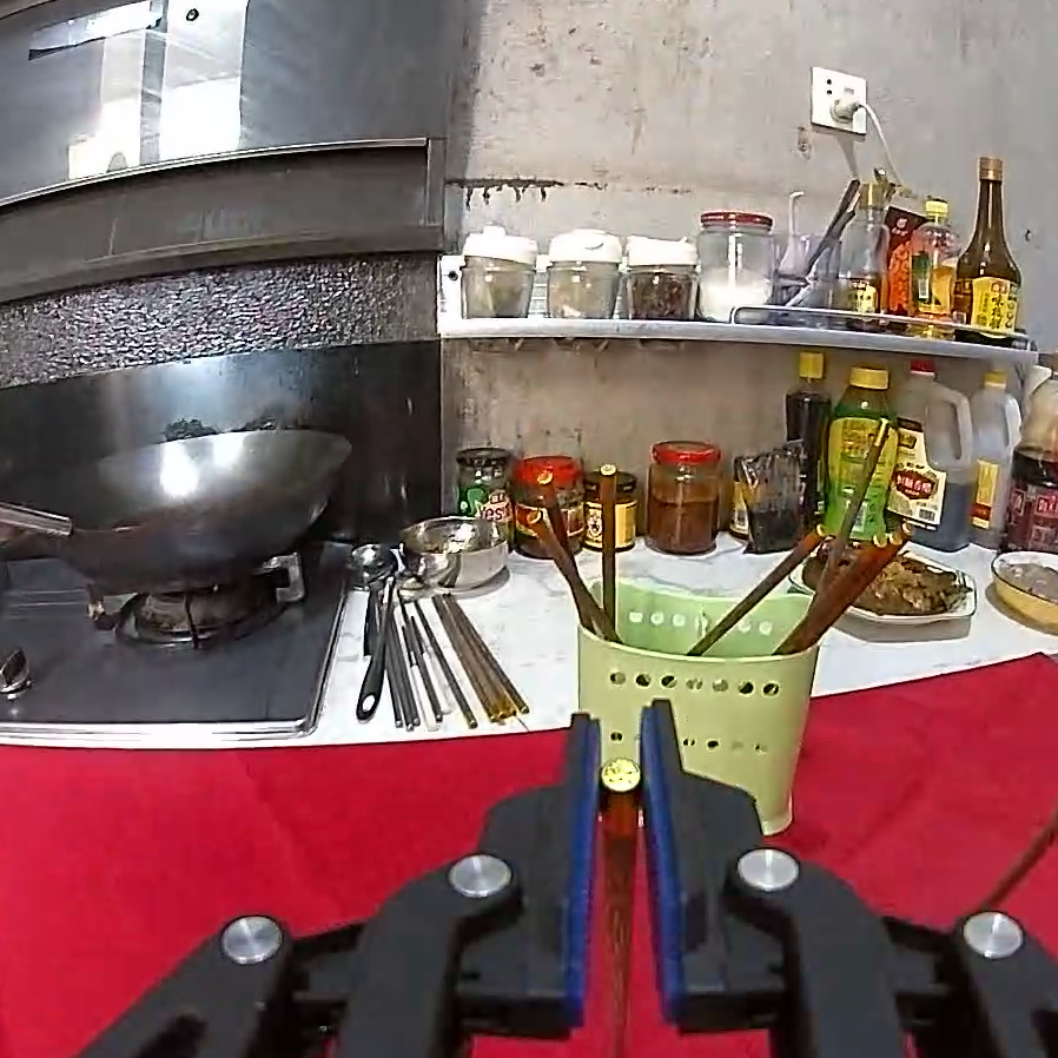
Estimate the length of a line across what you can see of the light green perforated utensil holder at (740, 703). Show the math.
Actual span ≈ 13.2 cm
Opposite edges: (579, 680), (804, 717)
Span in pixels = √((804 - 579)² + (717 - 680)²) = 228 px
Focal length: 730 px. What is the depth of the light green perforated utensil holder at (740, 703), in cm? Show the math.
Depth = focal length × actual span / span in pixels = 730 × 13.2 / 228 = 42.3 cm
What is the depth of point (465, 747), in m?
0.51
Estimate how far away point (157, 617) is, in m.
0.62
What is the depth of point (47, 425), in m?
0.73
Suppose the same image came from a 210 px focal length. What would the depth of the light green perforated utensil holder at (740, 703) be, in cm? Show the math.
Depth = focal length × actual span / span in pixels = 210 × 13.2 / 228 = 12.2 cm
